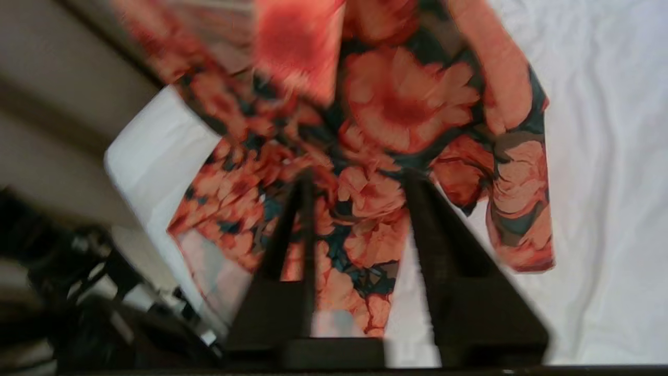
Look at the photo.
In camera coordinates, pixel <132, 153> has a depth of 29.3 in.
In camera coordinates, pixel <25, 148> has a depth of 35.5 in.
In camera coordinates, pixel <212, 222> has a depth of 24.0 in.
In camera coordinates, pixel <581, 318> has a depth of 16.7 in.
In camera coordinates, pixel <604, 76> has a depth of 20.4 in.
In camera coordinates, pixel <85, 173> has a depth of 41.1 in.
